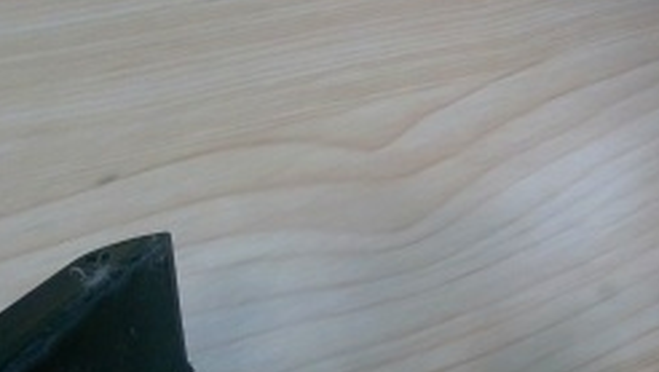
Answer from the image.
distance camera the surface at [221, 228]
14.2 cm
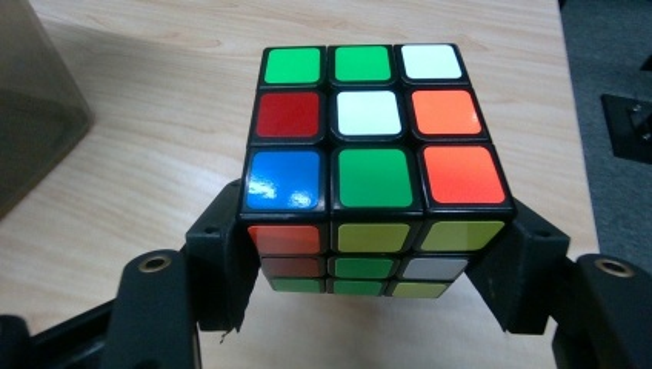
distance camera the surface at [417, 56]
7.9 cm
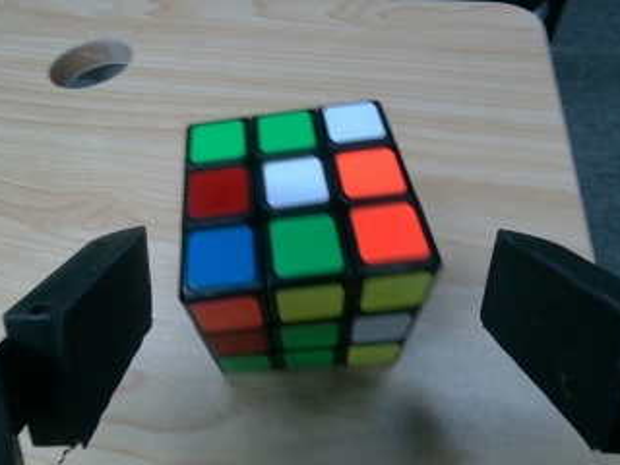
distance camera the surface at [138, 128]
20.2 cm
